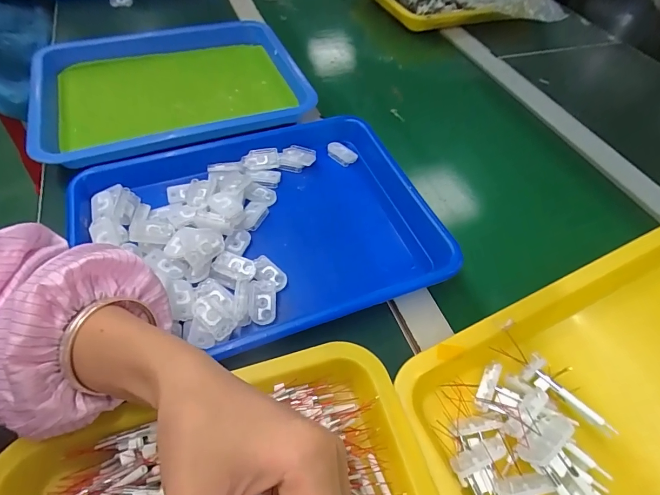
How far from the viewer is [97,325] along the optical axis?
212mm

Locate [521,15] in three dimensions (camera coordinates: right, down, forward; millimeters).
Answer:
(340, -412, 670)

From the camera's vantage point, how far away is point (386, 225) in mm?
446

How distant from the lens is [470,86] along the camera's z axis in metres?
0.731

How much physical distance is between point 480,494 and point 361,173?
32.9 centimetres

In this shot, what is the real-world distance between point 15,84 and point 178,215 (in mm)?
1037

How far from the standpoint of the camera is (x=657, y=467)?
258mm

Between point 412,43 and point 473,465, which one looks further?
point 412,43

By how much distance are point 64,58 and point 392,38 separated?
21.89 inches

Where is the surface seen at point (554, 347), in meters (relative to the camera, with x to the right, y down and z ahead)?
(0.185, 0.082, 0.310)

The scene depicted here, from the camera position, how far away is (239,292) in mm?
324

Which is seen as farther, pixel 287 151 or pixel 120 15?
pixel 120 15

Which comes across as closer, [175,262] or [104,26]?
[175,262]

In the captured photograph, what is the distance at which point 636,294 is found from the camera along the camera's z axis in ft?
1.075

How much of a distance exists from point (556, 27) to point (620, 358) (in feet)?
2.287

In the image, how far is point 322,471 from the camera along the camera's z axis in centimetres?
13.9

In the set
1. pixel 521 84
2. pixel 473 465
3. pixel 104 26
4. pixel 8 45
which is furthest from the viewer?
pixel 8 45

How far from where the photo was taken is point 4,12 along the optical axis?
35.26 inches

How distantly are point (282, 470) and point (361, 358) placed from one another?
5.86 inches

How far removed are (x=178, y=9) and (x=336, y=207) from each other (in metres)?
0.646

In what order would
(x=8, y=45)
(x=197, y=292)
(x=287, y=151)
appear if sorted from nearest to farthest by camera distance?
(x=197, y=292) → (x=287, y=151) → (x=8, y=45)

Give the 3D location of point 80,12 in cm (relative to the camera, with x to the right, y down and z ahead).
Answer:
(-50.4, -47.6, 76.0)

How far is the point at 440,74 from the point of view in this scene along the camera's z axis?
73.4 cm
